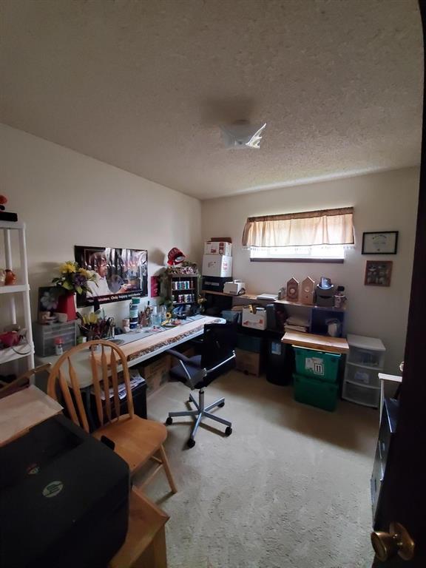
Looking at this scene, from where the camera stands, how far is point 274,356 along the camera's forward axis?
2.76 meters

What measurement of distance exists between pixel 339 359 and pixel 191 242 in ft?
8.06

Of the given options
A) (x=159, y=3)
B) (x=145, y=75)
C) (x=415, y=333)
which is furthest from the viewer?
(x=145, y=75)

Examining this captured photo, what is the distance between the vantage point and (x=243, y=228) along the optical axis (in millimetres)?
3281

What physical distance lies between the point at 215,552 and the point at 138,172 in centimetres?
306

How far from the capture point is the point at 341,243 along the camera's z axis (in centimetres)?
259

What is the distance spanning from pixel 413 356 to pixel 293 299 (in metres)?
2.36

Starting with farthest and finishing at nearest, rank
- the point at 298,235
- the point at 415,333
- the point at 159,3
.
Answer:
the point at 298,235, the point at 159,3, the point at 415,333

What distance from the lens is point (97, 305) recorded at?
2264 mm

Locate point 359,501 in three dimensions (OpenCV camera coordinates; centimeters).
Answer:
(93, 138, 144)

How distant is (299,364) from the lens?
96.5 inches

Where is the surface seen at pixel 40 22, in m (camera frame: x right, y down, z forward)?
(-0.70, -1.06, 0.92)

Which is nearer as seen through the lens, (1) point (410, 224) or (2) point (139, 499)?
(2) point (139, 499)

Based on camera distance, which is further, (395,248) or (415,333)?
(395,248)

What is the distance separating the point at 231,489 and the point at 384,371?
6.83 feet

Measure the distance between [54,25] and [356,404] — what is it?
3534 mm

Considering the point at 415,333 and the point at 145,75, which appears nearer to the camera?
the point at 415,333

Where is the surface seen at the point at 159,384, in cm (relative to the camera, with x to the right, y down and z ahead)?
(-61, 114, 258)

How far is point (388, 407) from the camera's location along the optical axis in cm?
133

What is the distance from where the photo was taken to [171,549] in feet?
3.89

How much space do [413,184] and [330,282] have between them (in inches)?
48.3

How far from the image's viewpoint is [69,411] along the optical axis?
1.25 m

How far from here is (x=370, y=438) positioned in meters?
1.94
